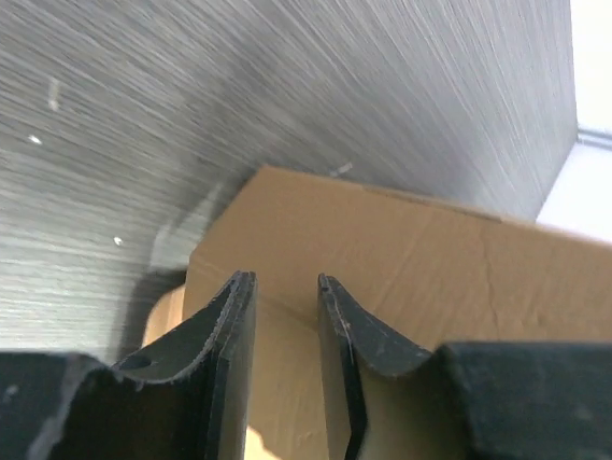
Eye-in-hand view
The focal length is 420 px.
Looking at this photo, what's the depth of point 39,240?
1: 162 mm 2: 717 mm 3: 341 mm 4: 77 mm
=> 1
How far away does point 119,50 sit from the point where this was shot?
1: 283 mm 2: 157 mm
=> 2
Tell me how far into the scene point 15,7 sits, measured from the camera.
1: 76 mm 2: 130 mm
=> 2
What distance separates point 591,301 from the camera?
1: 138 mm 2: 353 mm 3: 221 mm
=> 1
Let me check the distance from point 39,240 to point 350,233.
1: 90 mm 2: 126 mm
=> 2
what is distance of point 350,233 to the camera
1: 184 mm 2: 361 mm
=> 1
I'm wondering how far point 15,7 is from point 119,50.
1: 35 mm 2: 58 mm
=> 1
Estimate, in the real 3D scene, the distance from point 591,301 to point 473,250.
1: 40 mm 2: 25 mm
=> 1
